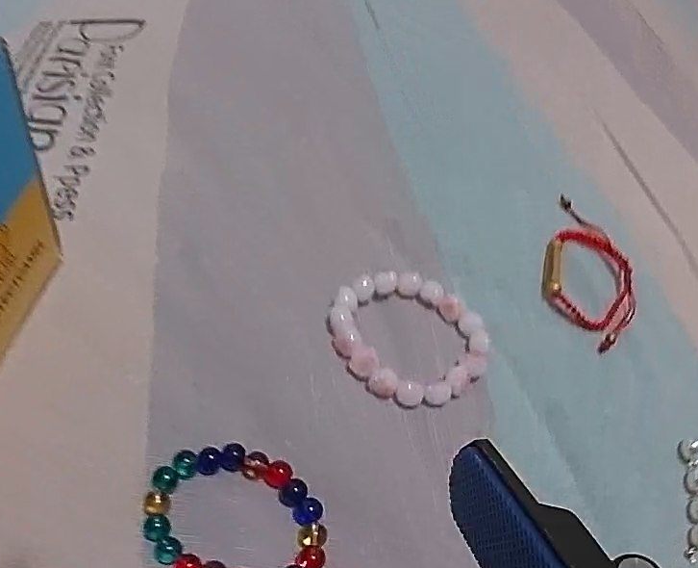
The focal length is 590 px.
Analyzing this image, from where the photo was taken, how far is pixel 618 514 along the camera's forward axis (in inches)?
9.24

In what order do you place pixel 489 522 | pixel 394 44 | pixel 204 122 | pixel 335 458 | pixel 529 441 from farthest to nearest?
1. pixel 394 44
2. pixel 204 122
3. pixel 529 441
4. pixel 335 458
5. pixel 489 522

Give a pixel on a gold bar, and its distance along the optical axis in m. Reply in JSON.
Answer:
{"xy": [589, 281], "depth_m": 0.318}

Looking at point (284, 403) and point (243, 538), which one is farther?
point (284, 403)

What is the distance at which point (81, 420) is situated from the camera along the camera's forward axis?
212mm

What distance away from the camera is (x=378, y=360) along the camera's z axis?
0.252 m

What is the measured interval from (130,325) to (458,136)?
25.6 cm

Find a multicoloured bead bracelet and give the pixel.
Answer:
[233,519]

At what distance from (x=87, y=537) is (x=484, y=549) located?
0.151 meters

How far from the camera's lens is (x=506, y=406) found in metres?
0.258

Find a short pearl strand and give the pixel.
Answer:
(694, 498)

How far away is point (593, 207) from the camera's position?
1.215ft

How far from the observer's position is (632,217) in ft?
1.226

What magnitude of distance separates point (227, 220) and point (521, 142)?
22.8cm

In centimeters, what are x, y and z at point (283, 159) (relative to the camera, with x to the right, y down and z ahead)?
(-3.8, -7.4, 34.4)

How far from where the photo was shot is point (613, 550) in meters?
0.224

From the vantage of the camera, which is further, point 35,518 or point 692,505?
point 692,505

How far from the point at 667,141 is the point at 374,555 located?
445 millimetres

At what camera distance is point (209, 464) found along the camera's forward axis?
0.211 meters

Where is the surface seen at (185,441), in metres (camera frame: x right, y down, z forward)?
(-0.062, 0.061, 0.217)

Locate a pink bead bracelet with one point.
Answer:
[411,349]
